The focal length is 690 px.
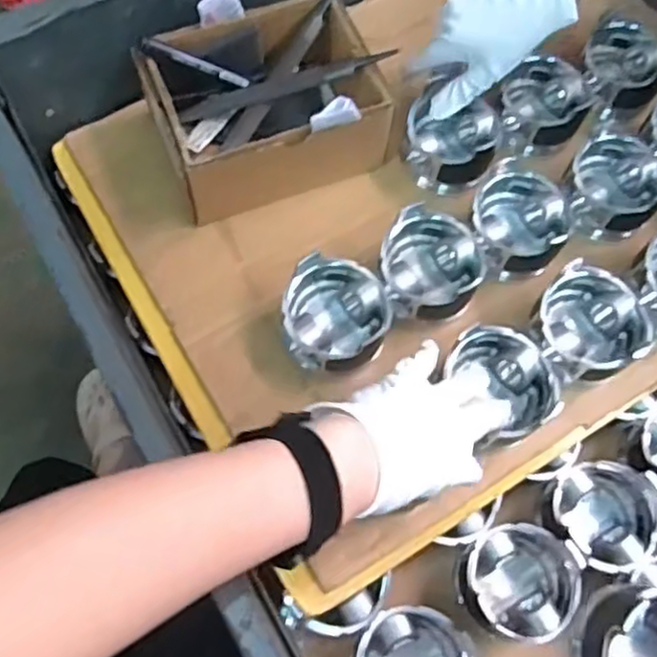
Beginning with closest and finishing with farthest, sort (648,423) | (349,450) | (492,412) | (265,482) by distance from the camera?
(265,482)
(349,450)
(492,412)
(648,423)

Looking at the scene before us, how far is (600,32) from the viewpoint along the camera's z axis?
696 millimetres

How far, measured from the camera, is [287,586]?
21.13 inches

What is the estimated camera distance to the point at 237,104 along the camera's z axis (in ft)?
2.135

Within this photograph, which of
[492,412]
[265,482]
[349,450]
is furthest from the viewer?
[492,412]

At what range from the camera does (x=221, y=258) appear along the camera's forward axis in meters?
0.627

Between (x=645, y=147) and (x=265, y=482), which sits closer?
(x=265, y=482)

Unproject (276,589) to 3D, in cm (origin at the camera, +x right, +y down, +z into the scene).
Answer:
(-4.0, 19.5, 53.5)

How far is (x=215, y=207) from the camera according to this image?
638 millimetres

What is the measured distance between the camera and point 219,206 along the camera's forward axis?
2.103 ft

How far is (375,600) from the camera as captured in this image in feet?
1.853

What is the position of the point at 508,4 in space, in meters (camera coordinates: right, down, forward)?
(0.153, -0.276, 0.578)

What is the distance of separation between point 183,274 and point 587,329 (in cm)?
35.5

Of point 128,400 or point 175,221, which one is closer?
point 128,400

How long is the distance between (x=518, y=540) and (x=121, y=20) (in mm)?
577

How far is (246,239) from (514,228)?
0.247 metres

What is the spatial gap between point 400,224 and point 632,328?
0.210m

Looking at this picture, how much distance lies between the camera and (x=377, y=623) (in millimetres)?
557

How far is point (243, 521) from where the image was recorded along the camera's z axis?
0.317m

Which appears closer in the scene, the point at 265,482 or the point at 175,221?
the point at 265,482

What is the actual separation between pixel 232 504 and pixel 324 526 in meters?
0.070

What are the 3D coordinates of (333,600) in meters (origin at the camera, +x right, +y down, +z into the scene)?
(0.003, 0.204, 0.542)

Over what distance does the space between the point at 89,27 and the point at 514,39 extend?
1.219 ft
